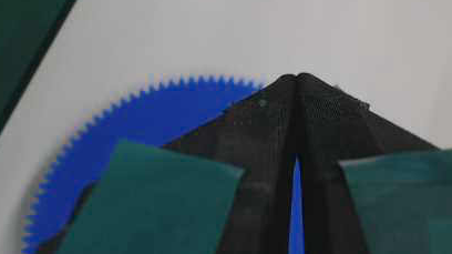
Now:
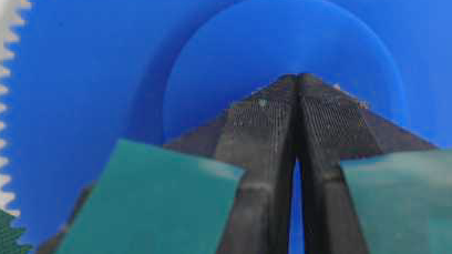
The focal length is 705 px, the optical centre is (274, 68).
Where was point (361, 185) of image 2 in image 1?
on the gripper
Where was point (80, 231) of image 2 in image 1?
on the gripper
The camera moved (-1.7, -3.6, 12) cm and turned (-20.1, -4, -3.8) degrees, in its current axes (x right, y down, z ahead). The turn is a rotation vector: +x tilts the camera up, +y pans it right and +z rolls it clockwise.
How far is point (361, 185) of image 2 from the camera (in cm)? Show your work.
Match in image 1: it moves with the camera, so can't triangulate
Estimated depth ≈ 8.4 cm
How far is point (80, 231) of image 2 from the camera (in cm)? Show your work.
Match in image 1: it moves with the camera, so can't triangulate
Estimated depth ≈ 7.4 cm
